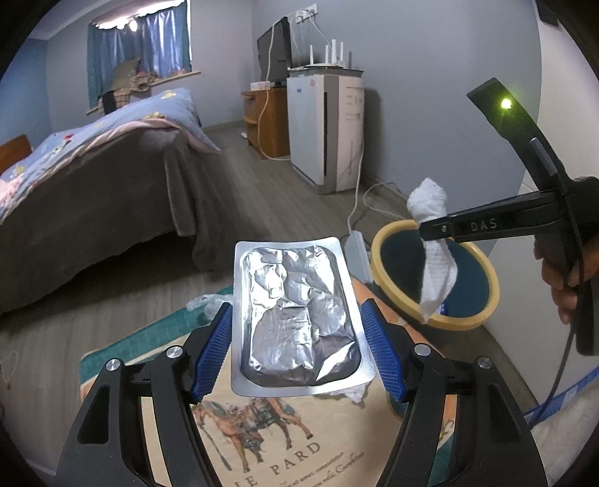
Depth check: which is nearer the camera, the tray at (x=300, y=318) or the bin at (x=402, y=265)? Reply in plain English. The tray is closer to the camera.
What's the range from the camera to pixel (x=191, y=65)? (Unit: centimetres) Reply in plain English. Maybe 193.9 cm.
Which of these is closer to the viewer: pixel (x=214, y=141) or pixel (x=337, y=265)? Reply in plain English. It looks like pixel (x=337, y=265) is nearer.
Depth of pixel (x=220, y=435) from the viewer? (Unit: centimetres) Reply in plain English. Approximately 19.3 cm.
Depth to pixel (x=236, y=116), please. (Unit: centimetres) Reply in plain English. About 263.1 cm.
